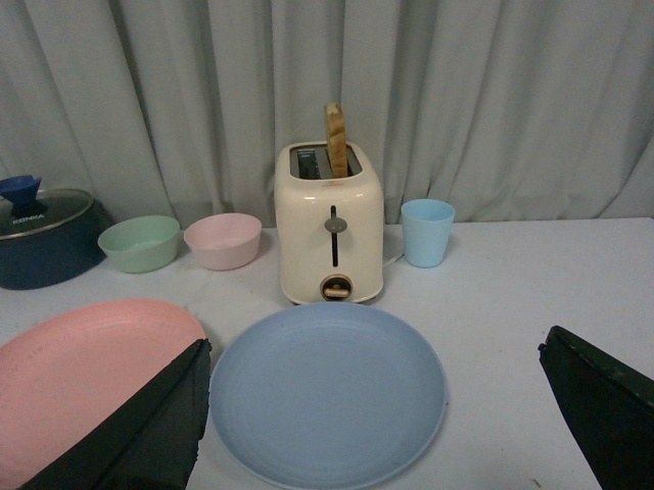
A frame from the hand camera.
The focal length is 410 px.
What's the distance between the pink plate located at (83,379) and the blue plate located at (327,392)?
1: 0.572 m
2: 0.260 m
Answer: 2
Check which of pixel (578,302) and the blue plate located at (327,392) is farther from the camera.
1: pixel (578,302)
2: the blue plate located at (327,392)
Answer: 1
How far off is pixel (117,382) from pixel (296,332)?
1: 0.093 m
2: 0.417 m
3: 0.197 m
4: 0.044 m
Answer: 3
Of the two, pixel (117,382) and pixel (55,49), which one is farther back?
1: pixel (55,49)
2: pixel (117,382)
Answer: 1
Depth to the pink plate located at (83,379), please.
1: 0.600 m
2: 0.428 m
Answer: 2
